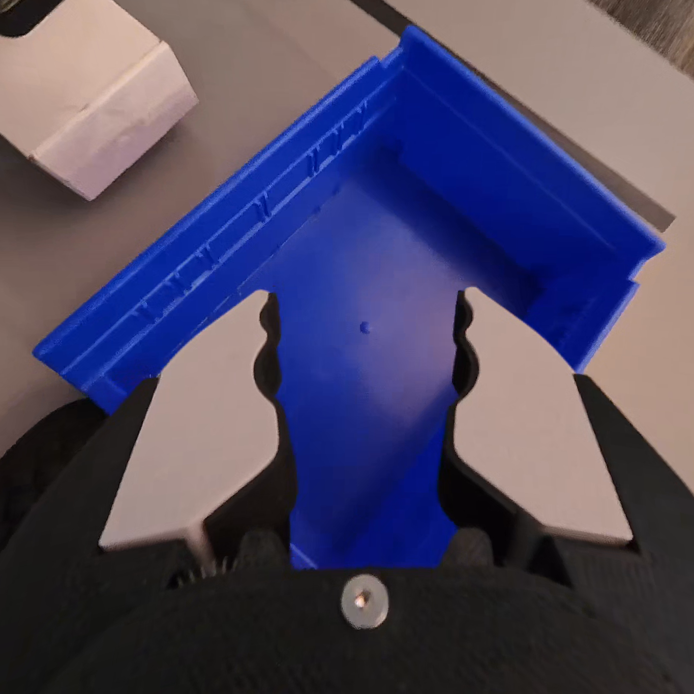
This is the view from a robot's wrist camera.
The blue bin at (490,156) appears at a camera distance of 0.273 metres.
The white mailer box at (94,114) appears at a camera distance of 0.242 metres.
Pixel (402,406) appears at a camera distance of 0.311 metres.
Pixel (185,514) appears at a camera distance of 0.068 metres.
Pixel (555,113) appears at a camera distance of 0.360 metres.
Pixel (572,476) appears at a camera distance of 0.069 metres.
